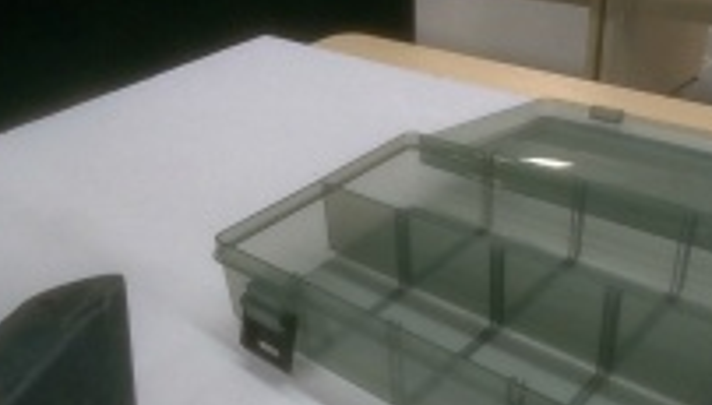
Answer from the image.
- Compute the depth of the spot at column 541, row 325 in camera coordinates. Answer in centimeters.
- 30.3 centimeters
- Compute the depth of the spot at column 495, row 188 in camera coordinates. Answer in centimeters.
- 37.3 centimeters
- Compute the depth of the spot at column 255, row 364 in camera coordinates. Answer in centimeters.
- 30.9 centimeters
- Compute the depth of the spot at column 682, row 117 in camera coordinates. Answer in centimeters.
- 52.0 centimeters
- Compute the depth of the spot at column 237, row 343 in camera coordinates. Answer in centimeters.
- 32.3 centimeters
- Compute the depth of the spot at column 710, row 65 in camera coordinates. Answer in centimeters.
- 203.3 centimeters
